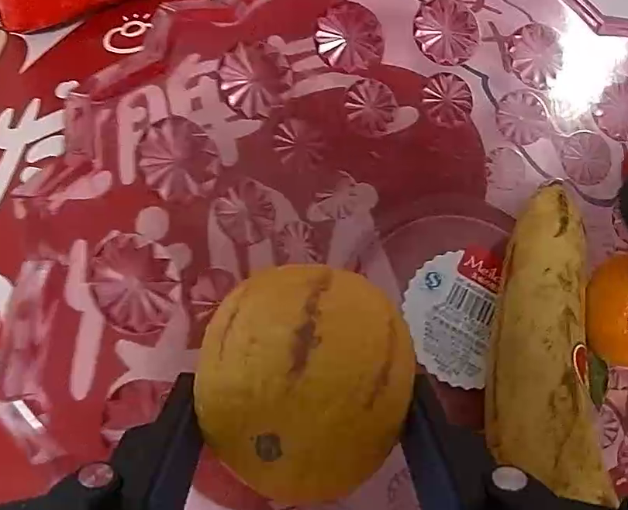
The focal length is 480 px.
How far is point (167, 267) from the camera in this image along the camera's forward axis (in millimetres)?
140

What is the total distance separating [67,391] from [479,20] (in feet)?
0.659

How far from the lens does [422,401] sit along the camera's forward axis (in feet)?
0.326

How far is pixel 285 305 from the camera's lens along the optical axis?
9.1cm

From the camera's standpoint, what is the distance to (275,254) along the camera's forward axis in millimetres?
174

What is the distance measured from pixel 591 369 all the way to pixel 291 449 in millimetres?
119

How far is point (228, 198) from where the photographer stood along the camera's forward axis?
162 millimetres

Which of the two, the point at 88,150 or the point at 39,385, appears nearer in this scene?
the point at 39,385

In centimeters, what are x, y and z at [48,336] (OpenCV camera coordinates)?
(-6.3, 1.9, 10.0)

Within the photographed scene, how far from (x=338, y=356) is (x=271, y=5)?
132mm

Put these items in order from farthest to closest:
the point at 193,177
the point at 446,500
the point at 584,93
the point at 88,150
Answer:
the point at 584,93 → the point at 193,177 → the point at 88,150 → the point at 446,500

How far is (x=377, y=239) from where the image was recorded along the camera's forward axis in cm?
18.5

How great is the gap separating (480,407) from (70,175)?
0.153 metres

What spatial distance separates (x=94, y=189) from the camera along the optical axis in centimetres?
12.3

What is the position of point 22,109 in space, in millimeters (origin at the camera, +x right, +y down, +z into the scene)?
(-154, -79, 211)

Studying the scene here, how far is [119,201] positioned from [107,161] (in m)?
0.012

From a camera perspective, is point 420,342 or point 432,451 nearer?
point 432,451

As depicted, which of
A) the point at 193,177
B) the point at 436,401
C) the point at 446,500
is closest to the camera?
the point at 446,500

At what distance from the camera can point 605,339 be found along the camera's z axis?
0.140 metres

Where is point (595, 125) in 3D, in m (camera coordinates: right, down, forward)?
(0.124, -0.057, 0.178)

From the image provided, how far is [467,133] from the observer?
19.7 centimetres

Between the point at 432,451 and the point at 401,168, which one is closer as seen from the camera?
the point at 432,451
